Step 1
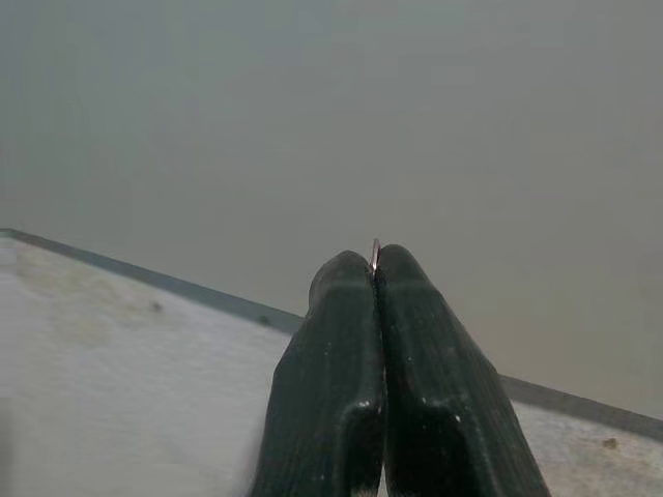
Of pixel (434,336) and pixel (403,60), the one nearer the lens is pixel (434,336).
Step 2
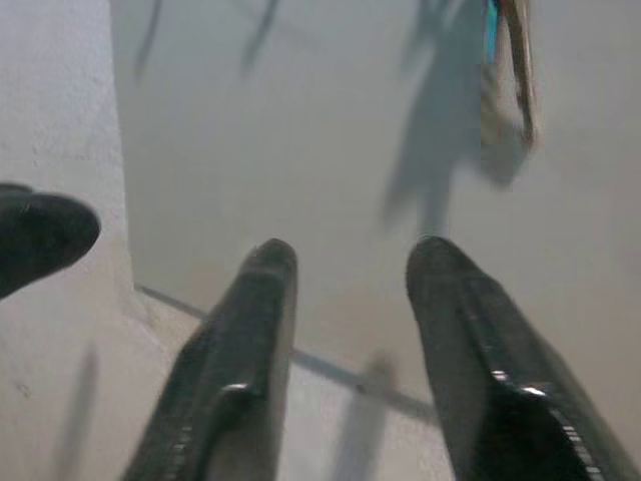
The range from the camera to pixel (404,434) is 15.0 centimetres.
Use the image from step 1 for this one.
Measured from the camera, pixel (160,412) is 18.5 centimetres away.
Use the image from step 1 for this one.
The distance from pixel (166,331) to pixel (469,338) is 13.5 centimetres.
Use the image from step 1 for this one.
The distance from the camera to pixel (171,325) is 16.6 centimetres.
